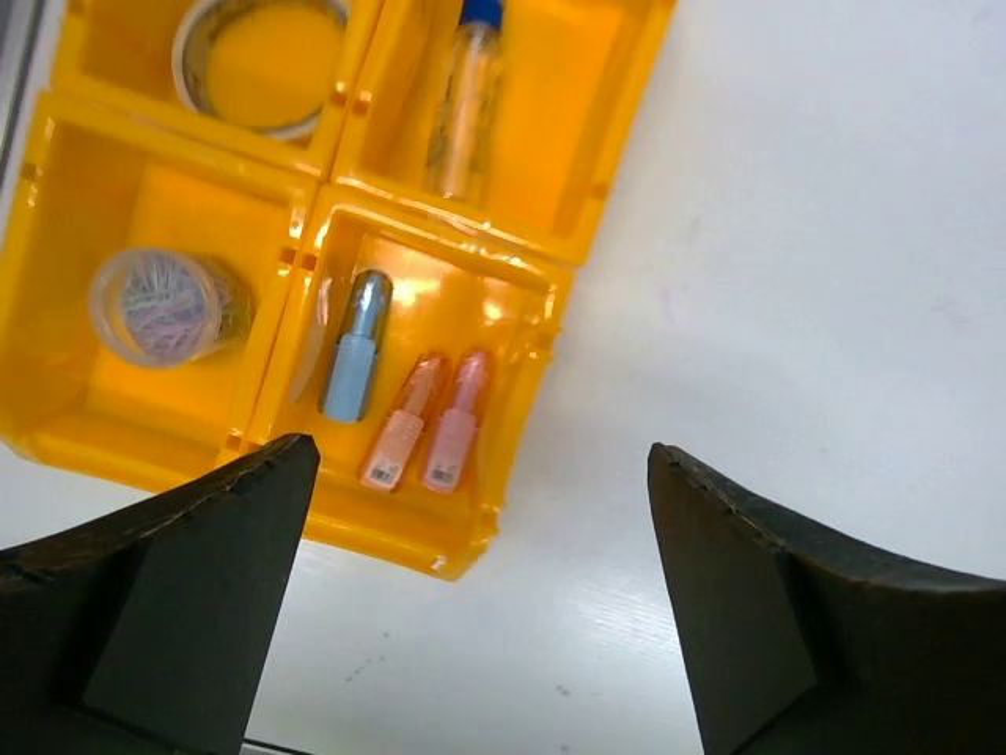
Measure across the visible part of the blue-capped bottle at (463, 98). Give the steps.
Actual size ≈ 2.7 cm
Endpoints: (444, 96), (496, 103)
Apparent size = √((496 - 444)² + (103 - 96)²) = 52 px
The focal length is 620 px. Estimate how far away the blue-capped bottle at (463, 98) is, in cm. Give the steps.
Depth = focal length · actual size / apparent size = 620 · 2.7 / 52 = 32.2 cm
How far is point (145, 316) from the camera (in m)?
0.30
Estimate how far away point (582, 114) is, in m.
0.34
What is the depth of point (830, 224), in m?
0.37
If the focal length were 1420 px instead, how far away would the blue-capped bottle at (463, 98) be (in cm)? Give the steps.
Depth = focal length · actual size / apparent size = 1420 · 2.7 / 52 = 73.7 cm
